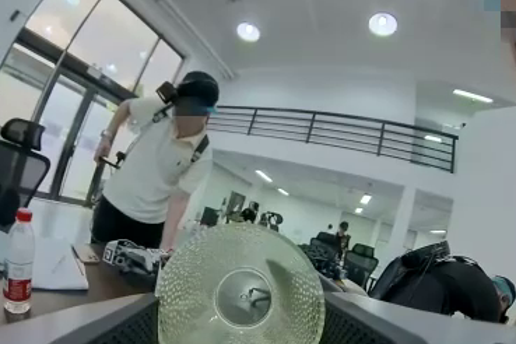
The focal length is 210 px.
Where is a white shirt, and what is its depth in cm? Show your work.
Position in the image: (160, 167)
Endpoints: (127, 154), (206, 177)
Size in pixels = sqrt((206 - 127)^2 + (177 - 154)^2) = 82 px
Real size: about 39.7 cm
Distance = focal length * real size / size in pixels = 210 * 39.7 / 82 = 101.7 cm
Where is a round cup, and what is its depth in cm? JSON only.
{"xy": [239, 309], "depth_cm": 8.4}
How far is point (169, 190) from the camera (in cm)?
98.7
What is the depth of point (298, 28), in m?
3.867
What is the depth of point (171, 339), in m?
0.076
